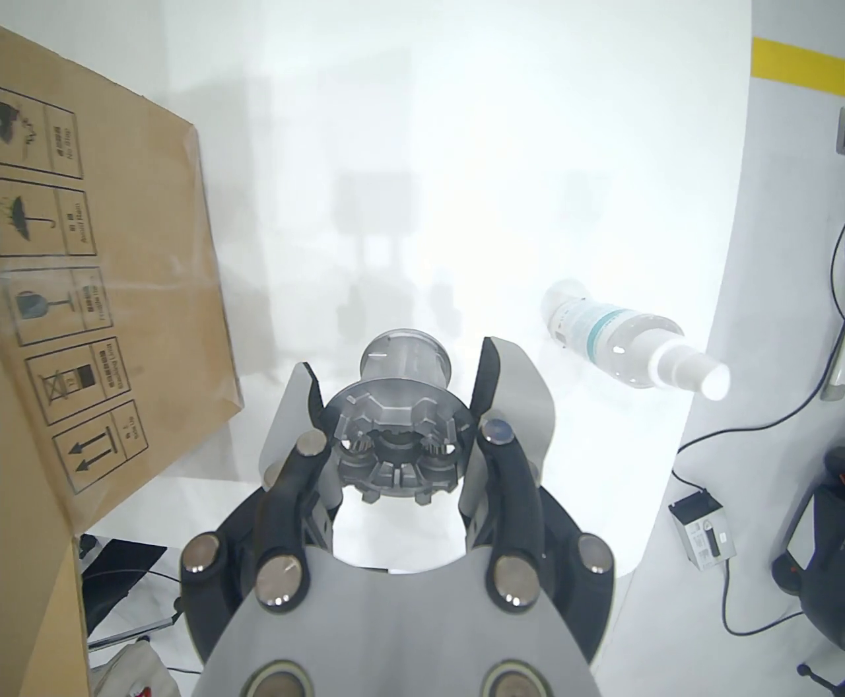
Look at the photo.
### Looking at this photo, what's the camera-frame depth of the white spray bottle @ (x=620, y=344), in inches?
The white spray bottle @ (x=620, y=344) is at a depth of 6.6 inches.

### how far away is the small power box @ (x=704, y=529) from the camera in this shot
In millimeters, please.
Relative to the camera, the small power box @ (x=704, y=529) sits at a depth of 865 millimeters.

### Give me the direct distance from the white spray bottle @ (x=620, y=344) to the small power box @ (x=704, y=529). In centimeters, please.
A straight line from the white spray bottle @ (x=620, y=344) to the small power box @ (x=704, y=529) would be 115.4 centimeters long.

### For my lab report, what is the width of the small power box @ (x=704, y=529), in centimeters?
The real-world width of the small power box @ (x=704, y=529) is close to 14.1 centimeters.

